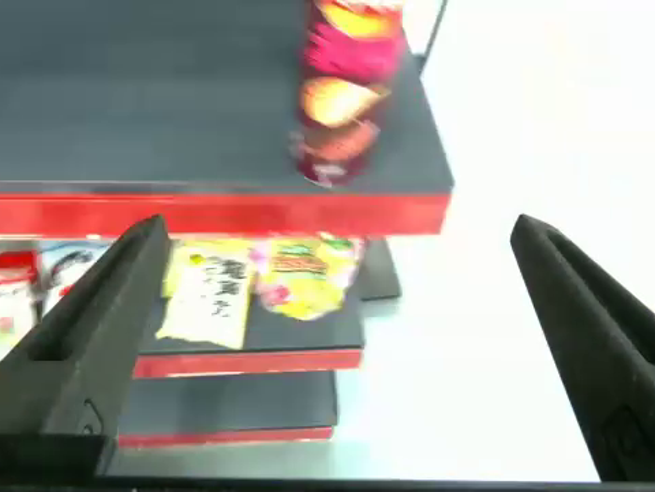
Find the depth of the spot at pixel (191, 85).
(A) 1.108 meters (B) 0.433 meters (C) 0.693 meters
B
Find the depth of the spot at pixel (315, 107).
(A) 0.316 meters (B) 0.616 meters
A
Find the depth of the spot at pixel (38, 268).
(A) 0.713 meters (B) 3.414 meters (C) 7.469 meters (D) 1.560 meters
A
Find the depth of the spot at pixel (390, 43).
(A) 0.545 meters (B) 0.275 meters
B
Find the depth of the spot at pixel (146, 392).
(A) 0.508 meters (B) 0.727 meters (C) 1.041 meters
C
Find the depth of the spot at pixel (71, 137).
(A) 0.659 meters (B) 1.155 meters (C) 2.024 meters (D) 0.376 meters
D
